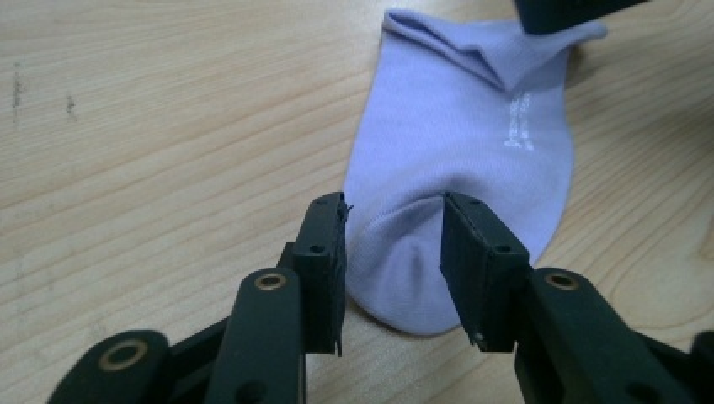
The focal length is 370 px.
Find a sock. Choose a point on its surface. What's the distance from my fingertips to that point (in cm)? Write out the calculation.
Where the fingertips would meet: at (388, 226), depth ≈ 11.4 cm
Sock: at (465, 133), depth ≈ 13.9 cm
Forward = object depth - fingertip depth = 13.9 - 11.4 = 2.5 cm
Right of the fingertips ≈ 3.2 cm
Down from the fingertips ≈ -3.4 cm
Straight-line distance = √(forward² + right² + down²) = √(2.5² + 3.2² + (-3.4)²) = 5.3 cm
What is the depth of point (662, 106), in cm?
15.7
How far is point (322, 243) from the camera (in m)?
0.08
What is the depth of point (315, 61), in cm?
17.0
